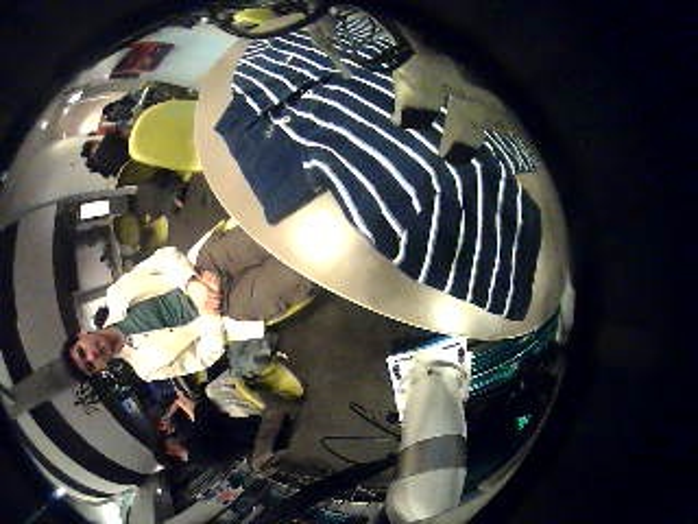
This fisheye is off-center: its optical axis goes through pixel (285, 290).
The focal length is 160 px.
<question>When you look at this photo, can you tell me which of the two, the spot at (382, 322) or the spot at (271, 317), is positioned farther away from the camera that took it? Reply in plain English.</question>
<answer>The spot at (382, 322), it's more distant.</answer>
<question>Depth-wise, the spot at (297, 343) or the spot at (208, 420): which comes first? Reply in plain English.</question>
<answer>The spot at (208, 420) is in front.</answer>
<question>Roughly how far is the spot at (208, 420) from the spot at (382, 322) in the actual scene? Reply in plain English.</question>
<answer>It's about 125.2 cm.</answer>
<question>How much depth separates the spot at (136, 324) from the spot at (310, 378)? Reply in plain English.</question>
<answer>Estimated 76.6 cm.</answer>
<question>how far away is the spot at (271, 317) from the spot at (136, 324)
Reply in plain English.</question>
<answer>Close to 56.2 cm.</answer>
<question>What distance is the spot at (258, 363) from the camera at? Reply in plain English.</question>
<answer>Depth: 112.2 cm.</answer>
